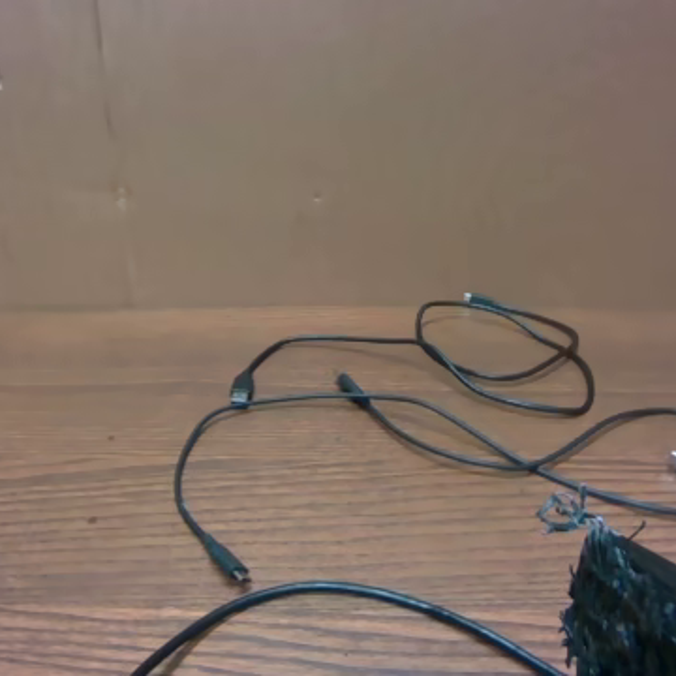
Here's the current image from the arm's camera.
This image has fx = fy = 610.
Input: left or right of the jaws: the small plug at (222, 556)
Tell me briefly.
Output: I'd say left.
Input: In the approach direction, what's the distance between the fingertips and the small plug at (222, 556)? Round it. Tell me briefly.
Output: About 17 centimetres.
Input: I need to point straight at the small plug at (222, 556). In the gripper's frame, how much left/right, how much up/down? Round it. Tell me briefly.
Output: Go 3 centimetres left and 17 centimetres down.
